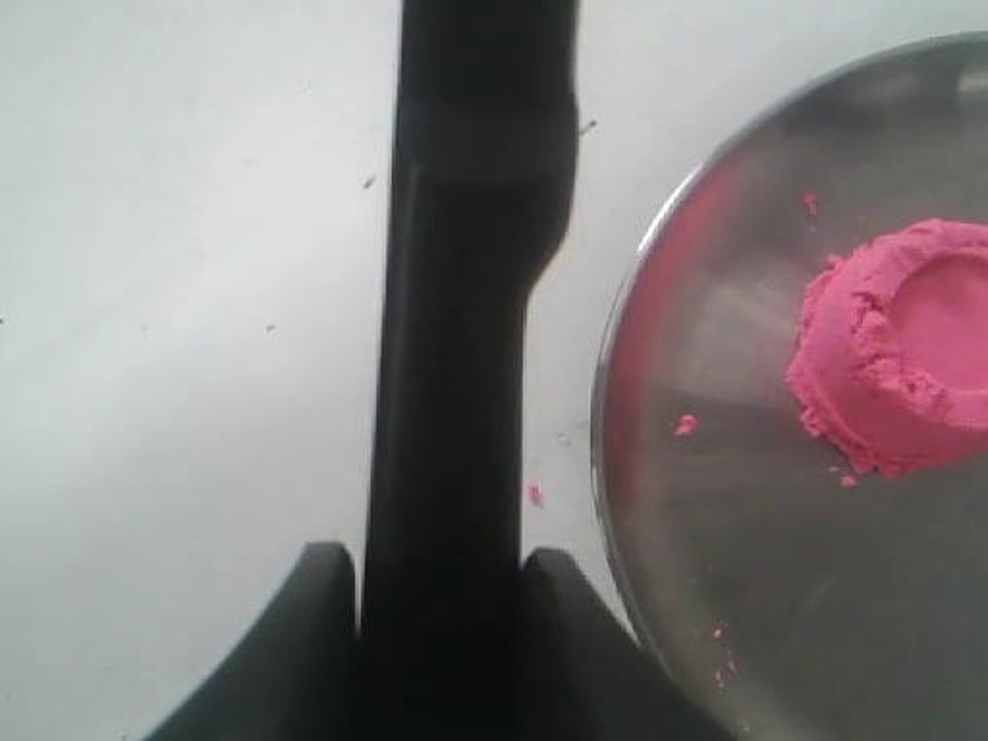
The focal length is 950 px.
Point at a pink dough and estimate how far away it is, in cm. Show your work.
Location: (927, 348)
Opposite edges: (882, 235), (964, 456)
Size in pixels = √((964 - 882)² + (456 - 235)²) = 236 px
True size ≈ 7.3 cm
Depth = focal length · true size / size in pixels = 950 · 7.3 / 236 = 29.4 cm
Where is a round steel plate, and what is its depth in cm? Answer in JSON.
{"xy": [726, 581], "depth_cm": 31.2}
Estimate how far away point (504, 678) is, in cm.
11.6
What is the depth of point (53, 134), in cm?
39.0
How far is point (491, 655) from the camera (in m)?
0.12
